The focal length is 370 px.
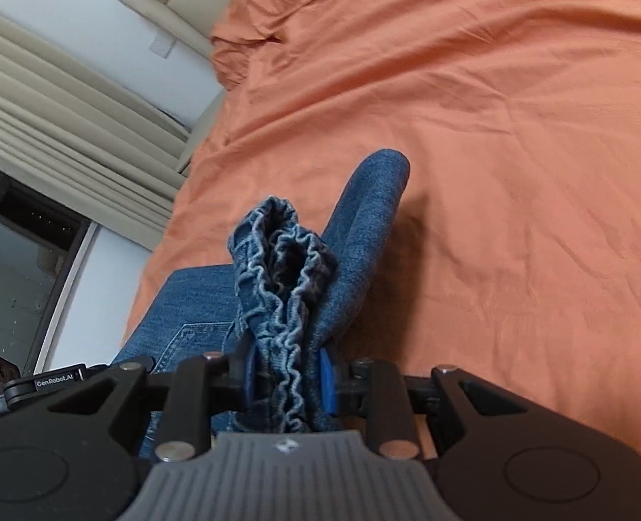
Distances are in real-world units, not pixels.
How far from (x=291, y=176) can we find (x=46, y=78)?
1584mm

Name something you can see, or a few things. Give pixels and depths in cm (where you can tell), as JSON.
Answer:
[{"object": "gathered elastic waistband", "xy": [288, 275], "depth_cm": 13.5}, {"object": "orange sheet", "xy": [522, 137], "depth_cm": 19.6}, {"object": "pants", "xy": [364, 223]}]

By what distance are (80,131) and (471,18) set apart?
4.913 feet

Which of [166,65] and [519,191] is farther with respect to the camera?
[166,65]

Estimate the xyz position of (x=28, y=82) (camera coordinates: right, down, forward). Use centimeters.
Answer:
(-121.4, -75.3, 111.7)

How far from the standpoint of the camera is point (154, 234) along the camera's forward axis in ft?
4.430

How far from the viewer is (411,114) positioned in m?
0.288

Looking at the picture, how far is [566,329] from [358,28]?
0.447 m

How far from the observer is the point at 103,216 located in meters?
1.269

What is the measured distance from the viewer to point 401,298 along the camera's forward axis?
22.1 centimetres

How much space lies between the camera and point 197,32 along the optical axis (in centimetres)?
115.8

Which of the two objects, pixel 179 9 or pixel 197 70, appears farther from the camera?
pixel 197 70

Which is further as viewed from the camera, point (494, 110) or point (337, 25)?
point (337, 25)

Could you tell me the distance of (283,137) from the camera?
0.429 m

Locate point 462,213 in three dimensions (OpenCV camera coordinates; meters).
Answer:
(0.085, -0.027, 0.214)

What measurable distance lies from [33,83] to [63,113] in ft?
0.776

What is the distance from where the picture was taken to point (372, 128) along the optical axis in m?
0.322

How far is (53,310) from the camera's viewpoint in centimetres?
117.2
